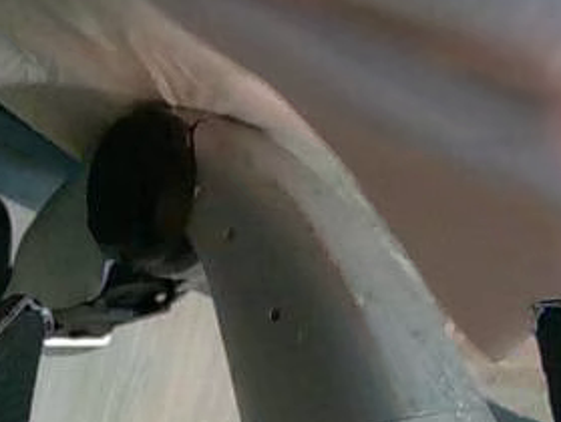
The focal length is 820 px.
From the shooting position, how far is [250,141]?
32.9cm

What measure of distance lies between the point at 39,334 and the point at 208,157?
0.225 metres

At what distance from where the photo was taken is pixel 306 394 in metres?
0.257

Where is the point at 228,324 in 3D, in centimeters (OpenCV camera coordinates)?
(-2.0, 4.2, 30.1)

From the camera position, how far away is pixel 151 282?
0.406 m

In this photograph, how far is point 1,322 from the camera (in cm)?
9.4

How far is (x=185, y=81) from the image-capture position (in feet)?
1.079

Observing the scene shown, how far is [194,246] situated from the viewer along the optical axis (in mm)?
335

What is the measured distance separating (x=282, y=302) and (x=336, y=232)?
0.101 ft

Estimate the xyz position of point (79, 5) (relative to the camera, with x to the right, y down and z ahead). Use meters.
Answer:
(-0.072, -0.074, 0.293)

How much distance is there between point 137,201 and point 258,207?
6.3 centimetres

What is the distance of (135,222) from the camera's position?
1.116 ft

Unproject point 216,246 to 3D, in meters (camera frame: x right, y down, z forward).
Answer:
(-0.025, 0.013, 0.314)

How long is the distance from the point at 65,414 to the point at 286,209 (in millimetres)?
463

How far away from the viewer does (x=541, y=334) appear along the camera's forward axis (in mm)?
117

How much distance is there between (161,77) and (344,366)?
14.7 centimetres

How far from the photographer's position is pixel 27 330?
3.91 inches
